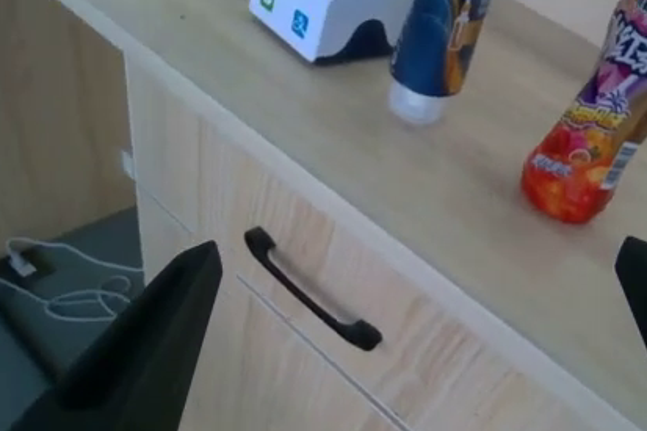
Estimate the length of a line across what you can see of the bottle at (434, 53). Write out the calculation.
True span ~ 5.2 cm
Edges: (400, 42), (468, 65)
Apparent span = sqrt((468 - 400)**2 + (65 - 42)**2) = 72 px
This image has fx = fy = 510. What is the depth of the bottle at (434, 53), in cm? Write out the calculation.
Distance = focal length * true span / apparent span = 510 * 5.2 / 72 = 36.8 cm
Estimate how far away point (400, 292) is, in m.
0.33
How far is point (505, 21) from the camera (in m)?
0.60
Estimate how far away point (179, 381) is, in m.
0.10
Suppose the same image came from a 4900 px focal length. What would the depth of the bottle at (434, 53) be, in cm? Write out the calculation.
Distance = focal length * true span / apparent span = 4900 * 5.2 / 72 = 353.9 cm
